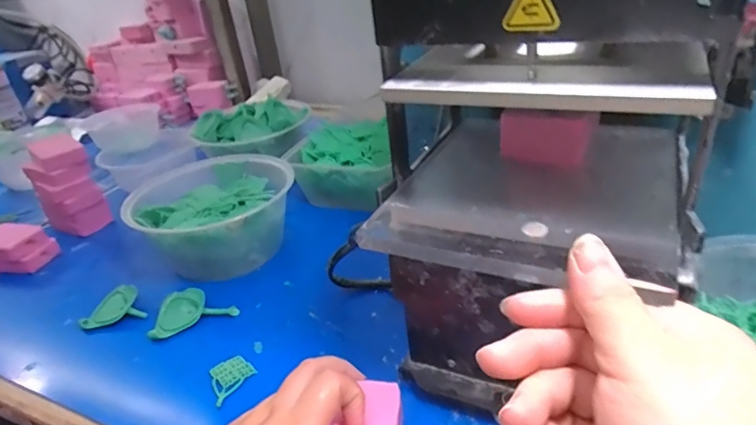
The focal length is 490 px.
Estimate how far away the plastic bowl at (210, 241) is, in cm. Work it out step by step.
Edge pixels: (120, 216), (285, 216)
True span ~ 17.7 cm
Span in pixels = 285 - 120 = 165 px
Depth = focal length * true span / span in pixels = 490 * 17.7 / 165 = 52.6 cm
